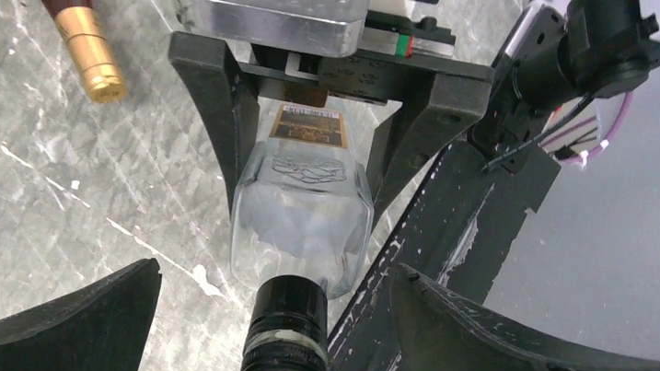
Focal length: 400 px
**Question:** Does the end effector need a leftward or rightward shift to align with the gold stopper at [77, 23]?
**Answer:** Left

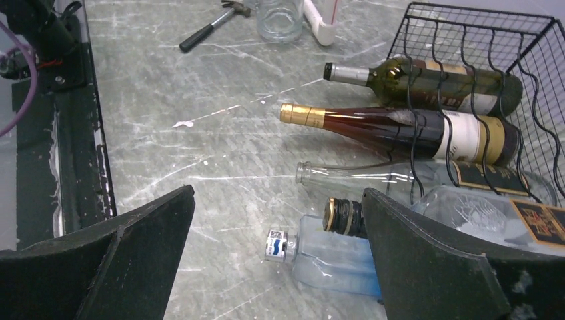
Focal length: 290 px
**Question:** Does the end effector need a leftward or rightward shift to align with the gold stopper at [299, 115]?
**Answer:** Right

